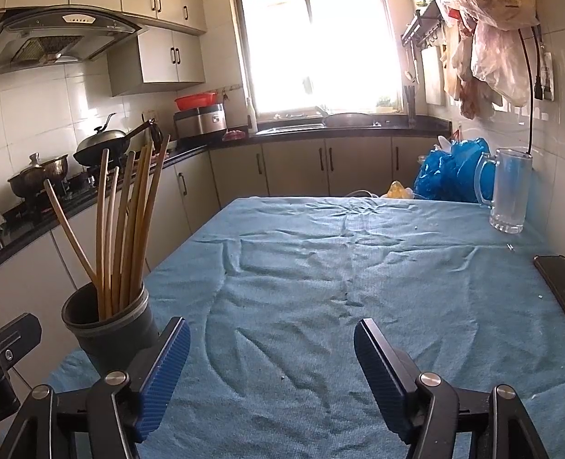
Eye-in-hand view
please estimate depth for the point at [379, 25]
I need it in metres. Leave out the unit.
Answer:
1.574
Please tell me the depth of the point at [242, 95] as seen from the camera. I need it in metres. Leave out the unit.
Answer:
2.012
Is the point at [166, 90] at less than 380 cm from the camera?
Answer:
Yes
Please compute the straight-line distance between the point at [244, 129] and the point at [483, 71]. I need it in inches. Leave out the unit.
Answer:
66.9
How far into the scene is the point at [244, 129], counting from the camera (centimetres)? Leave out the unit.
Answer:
198.6
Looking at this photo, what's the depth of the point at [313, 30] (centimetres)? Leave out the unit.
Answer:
173.1
